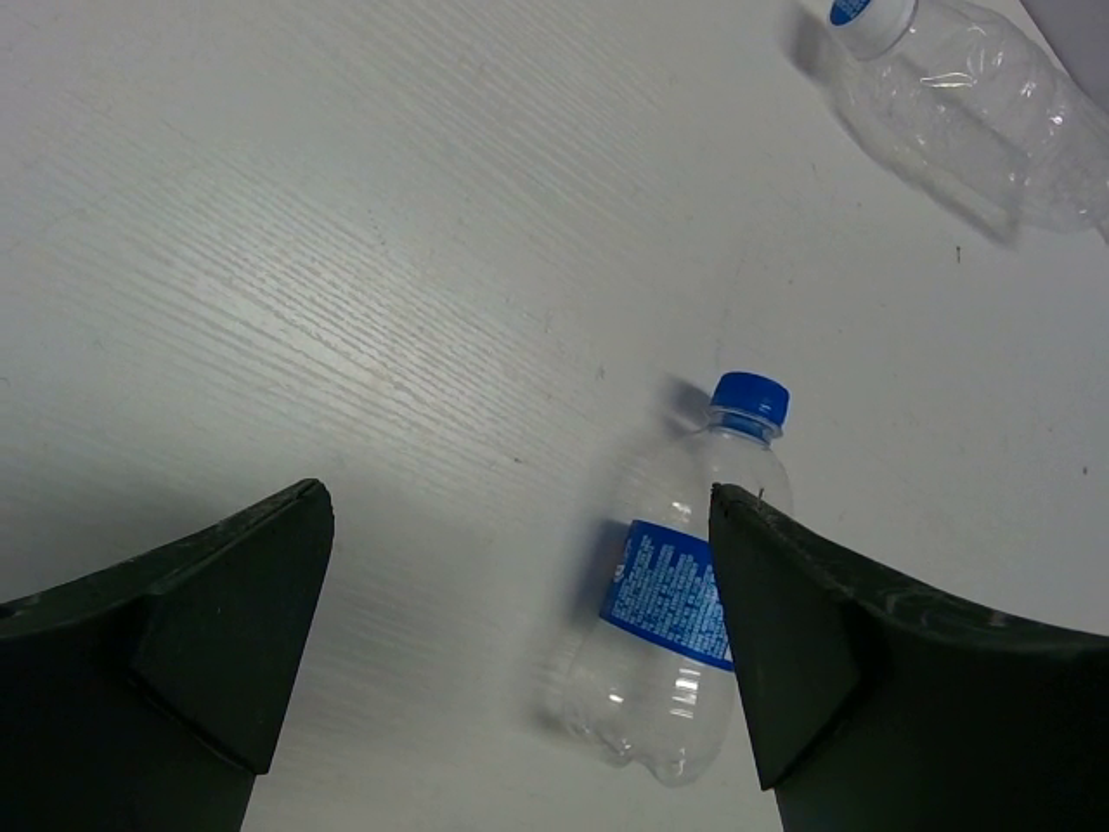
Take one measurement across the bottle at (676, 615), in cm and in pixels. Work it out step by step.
Actual span ≈ 15.8 cm
Edges: (626, 764), (757, 376)
Span in pixels = √((757 − 626)² + (764 − 376)²) = 410 px
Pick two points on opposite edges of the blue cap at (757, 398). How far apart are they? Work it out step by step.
Actual span ≈ 2.9 cm
Edges: (717, 383), (787, 410)
Span in pixels = √((787 − 717)² + (410 − 383)²) = 75 px
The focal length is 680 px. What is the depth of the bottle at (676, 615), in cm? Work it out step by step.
Depth = focal length × actual span ÷ span in pixels = 680 × 15.8 ÷ 410 = 26.2 cm
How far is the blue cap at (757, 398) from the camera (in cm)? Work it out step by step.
Depth = focal length × actual span ÷ span in pixels = 680 × 2.9 ÷ 75 = 26.3 cm
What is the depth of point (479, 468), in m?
0.26
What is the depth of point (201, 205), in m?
0.21
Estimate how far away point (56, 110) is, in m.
0.20
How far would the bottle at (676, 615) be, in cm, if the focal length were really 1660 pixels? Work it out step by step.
Depth = focal length × actual span ÷ span in pixels = 1660 × 15.8 ÷ 410 = 64.0 cm
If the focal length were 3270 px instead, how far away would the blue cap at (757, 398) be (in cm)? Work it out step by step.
Depth = focal length × actual span ÷ span in pixels = 3270 × 2.9 ÷ 75 = 126.4 cm
